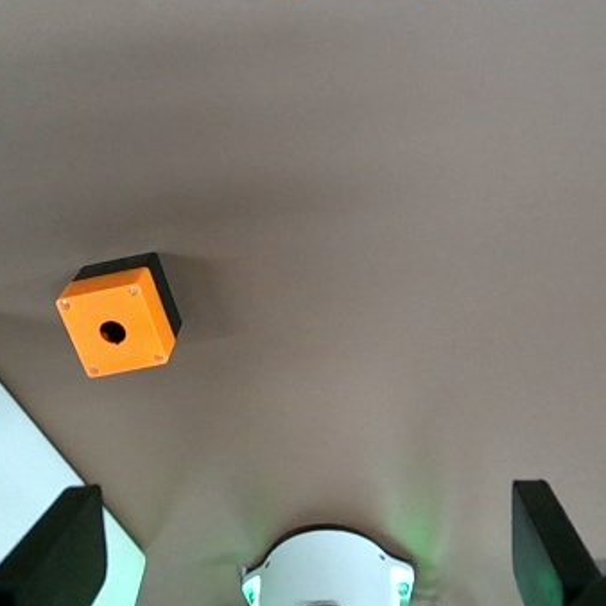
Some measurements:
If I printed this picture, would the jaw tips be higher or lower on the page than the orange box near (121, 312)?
lower
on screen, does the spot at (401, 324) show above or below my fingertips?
above
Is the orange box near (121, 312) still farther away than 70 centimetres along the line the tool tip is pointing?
no
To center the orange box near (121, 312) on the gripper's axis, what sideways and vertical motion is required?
17.4 centimetres left, 4.3 centimetres down
